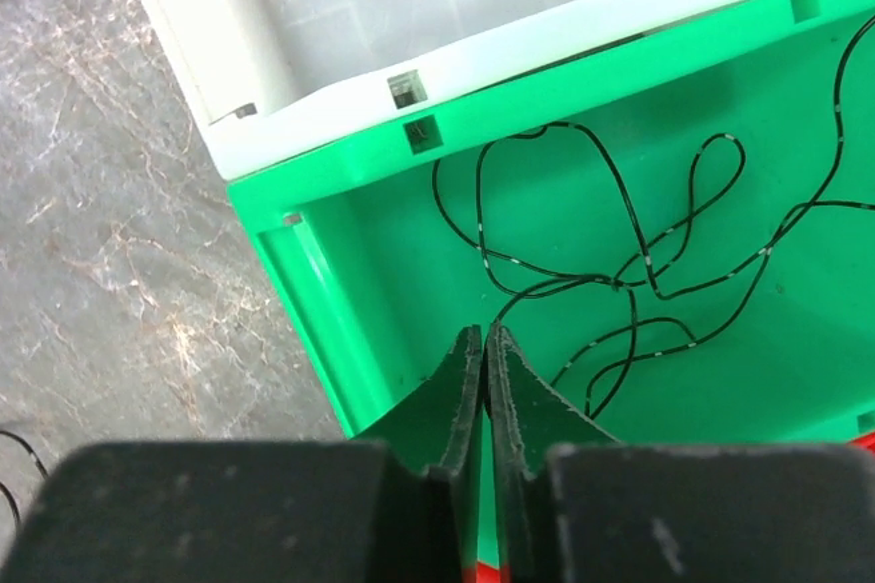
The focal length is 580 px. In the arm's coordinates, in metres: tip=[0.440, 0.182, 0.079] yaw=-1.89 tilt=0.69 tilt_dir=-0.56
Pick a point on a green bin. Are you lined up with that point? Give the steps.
Green bin: at (595, 76)
Going straight down, the gripper lands at: (453, 281)
Gap right in the image ≈ 0.021 m
Gap up in the image ≈ 0.063 m
Image right, in the arm's axes = (cos(yaw), sin(yaw)) = (cos(-1.89), sin(-1.89)) = (-0.314, -0.949)
Image up, in the arm's axes = (-sin(yaw), cos(yaw)) = (0.949, -0.314)
Move = gap right × image right + gap up × image up = 0.021 × (-0.314, -0.949) + 0.063 × (0.949, -0.314) = (0.053, -0.040) m
New position = tip + move = (0.440, 0.182) + (0.053, -0.040) = (0.493, 0.142) m
Distance to move = √(0.053² + (-0.040)²) = 0.066 m
Lined up (within 0.02 m)? 0.066 ≥ 0.02, so no
